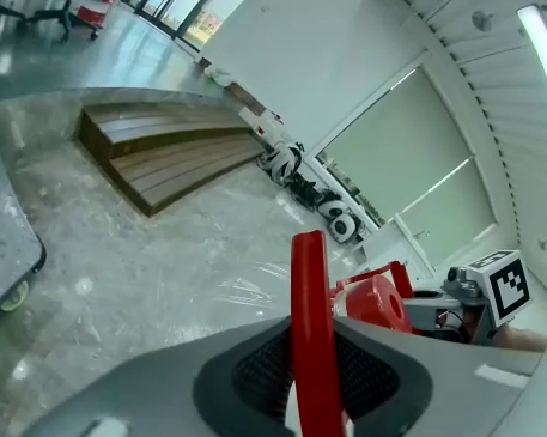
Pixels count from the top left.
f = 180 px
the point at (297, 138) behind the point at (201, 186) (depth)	126 centimetres
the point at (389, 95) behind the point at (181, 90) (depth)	66 centimetres
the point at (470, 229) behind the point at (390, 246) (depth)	49 centimetres
